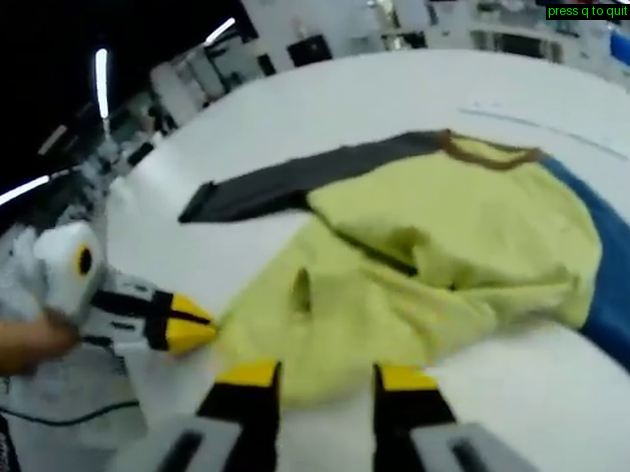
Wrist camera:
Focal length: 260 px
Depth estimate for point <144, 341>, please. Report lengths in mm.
Somewhere near 166mm.
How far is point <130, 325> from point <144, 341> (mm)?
approx 19mm
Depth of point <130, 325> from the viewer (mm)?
It's about 169mm away.
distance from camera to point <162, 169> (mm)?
Looks like 750mm.
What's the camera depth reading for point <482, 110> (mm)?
Looks like 305mm.
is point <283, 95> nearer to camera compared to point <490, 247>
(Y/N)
N
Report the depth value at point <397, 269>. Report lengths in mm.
That's 184mm.
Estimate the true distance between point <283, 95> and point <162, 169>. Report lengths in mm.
Around 472mm, point to point.
